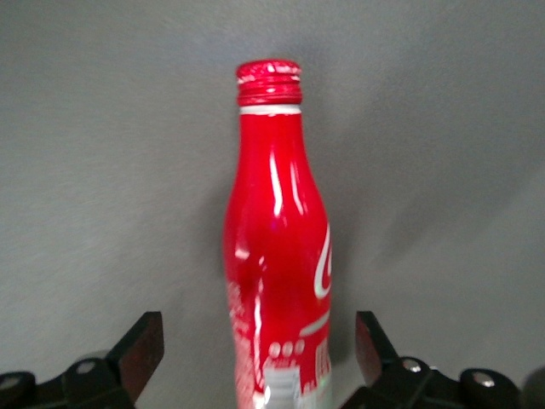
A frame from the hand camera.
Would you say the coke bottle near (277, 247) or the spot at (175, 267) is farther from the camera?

the spot at (175, 267)

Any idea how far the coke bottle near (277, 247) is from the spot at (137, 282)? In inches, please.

about 3.5 in

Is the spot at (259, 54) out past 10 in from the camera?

no

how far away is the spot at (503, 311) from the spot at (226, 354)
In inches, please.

about 6.6 in

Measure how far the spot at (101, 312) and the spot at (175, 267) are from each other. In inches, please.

about 1.9 in

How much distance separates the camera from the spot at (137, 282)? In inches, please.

about 6.8 in

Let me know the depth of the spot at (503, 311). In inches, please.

about 7.7 in

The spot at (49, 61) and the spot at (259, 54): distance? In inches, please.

about 3.7 in

